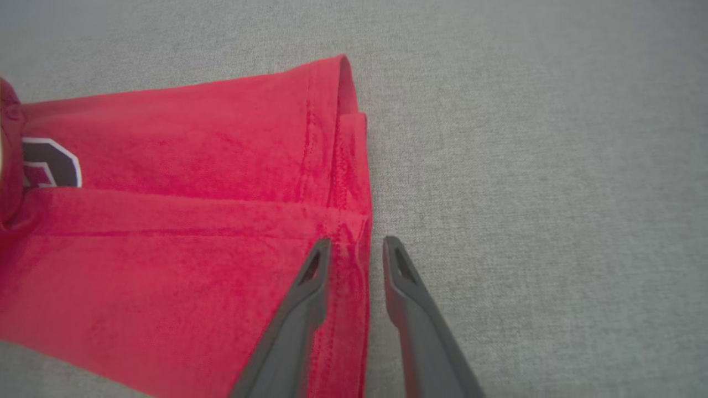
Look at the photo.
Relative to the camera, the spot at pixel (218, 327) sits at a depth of 4.0 in.
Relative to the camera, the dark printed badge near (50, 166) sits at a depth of 4.8 in.
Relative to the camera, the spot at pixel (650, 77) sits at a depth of 5.5 in.
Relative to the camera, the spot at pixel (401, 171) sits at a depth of 5.1 in.
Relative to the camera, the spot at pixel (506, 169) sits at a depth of 4.9 in.
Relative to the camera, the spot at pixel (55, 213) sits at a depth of 4.7 in.
